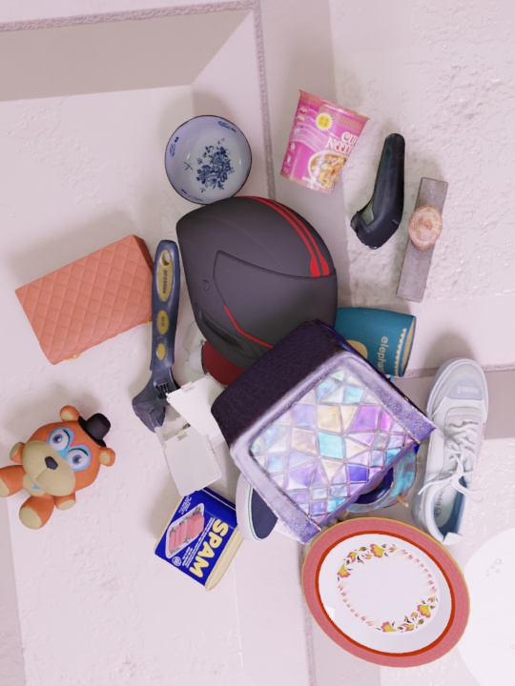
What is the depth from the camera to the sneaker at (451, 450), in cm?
111.9
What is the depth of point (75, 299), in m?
1.12
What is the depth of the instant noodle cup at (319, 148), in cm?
111.1
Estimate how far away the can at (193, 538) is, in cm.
116.8
